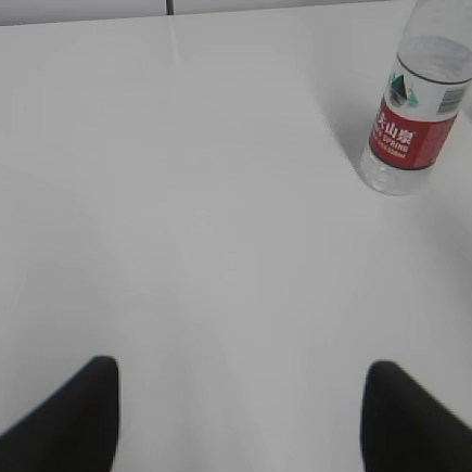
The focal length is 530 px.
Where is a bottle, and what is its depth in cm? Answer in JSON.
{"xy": [418, 113], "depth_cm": 40.7}
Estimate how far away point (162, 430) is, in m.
0.330
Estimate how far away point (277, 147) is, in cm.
51.1
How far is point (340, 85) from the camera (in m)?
0.582
